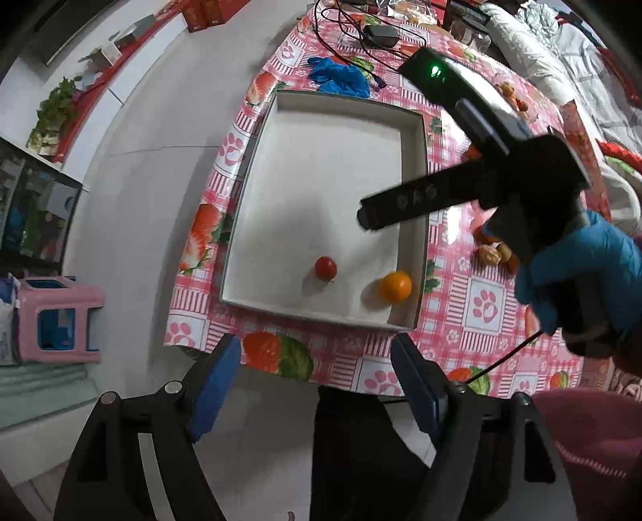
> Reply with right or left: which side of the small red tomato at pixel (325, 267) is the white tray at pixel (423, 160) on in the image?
Right
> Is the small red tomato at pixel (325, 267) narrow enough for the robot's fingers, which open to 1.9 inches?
Yes
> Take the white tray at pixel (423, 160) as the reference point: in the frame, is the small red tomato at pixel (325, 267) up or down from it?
Down
